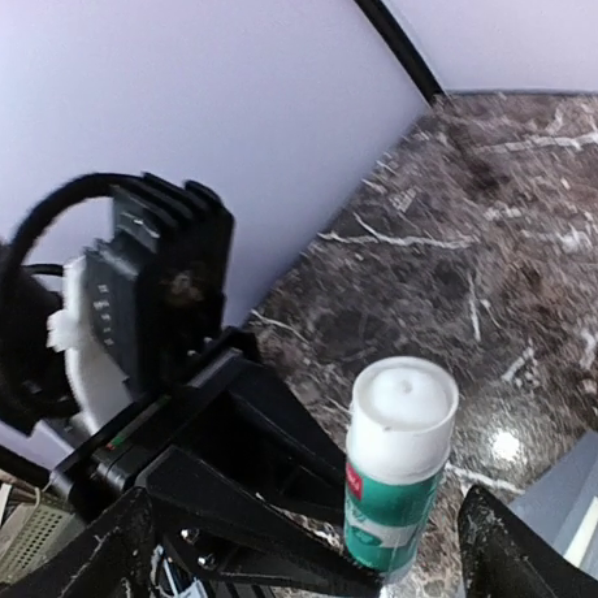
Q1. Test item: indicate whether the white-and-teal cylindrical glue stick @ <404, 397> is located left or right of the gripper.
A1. Right.

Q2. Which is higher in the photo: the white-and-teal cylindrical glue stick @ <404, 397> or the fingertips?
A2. The white-and-teal cylindrical glue stick @ <404, 397>.

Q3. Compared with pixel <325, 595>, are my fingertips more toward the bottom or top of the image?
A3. Top.

